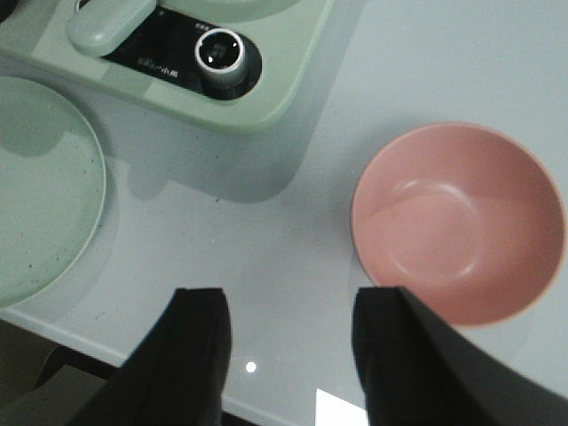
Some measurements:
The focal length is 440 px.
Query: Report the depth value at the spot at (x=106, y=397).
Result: Measured from the camera, the spot at (x=106, y=397) is 3 in away.
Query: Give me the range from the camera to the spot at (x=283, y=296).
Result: From the lens, the spot at (x=283, y=296) is about 13 in away.
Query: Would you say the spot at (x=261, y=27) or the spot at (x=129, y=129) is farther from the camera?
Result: Between the spot at (x=261, y=27) and the spot at (x=129, y=129), the object deeper in the scene is the spot at (x=129, y=129).
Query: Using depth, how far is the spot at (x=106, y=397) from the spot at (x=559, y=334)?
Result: A string stretched from the spot at (x=106, y=397) to the spot at (x=559, y=334) would measure 14 in.
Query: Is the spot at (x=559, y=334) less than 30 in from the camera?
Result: Yes
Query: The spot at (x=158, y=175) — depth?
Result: The spot at (x=158, y=175) is at a depth of 14 in.
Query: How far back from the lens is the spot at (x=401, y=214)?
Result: The spot at (x=401, y=214) appears at a camera distance of 13 in.
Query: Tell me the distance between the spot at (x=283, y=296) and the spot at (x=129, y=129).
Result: Straight-line distance, the spot at (x=283, y=296) to the spot at (x=129, y=129): 7 in.
